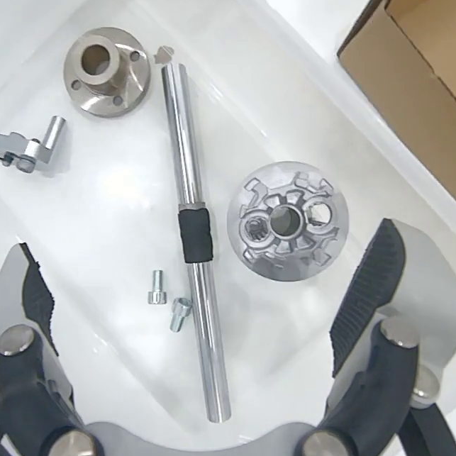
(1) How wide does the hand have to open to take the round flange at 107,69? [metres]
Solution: 0.057 metres
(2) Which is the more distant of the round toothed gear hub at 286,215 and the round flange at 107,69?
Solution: the round flange
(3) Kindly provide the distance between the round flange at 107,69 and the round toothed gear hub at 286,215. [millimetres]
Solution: 138 millimetres
